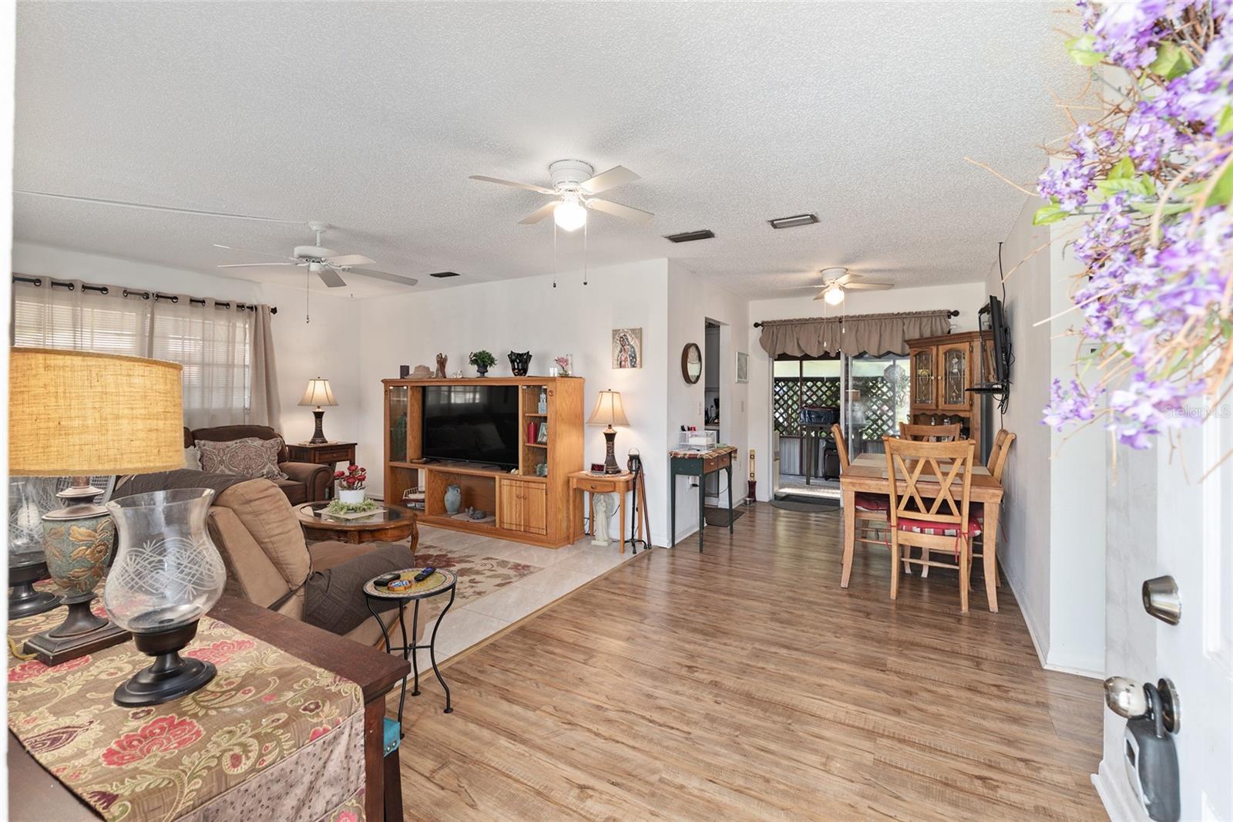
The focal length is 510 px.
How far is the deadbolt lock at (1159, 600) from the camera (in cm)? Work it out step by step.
Edges: (1167, 574), (1167, 624)
Actual size ≈ 6.8 cm
Apparent size = 624 - 574 = 50 px
Depth = focal length × actual size / apparent size = 510 × 6.8 / 50 = 69.4 cm
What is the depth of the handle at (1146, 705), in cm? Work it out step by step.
Edges: (1106, 704), (1179, 704)
Actual size ≈ 10.1 cm
Apparent size = 1179 - 1106 = 73 px
Depth = focal length × actual size / apparent size = 510 × 10.1 / 73 = 70.6 cm
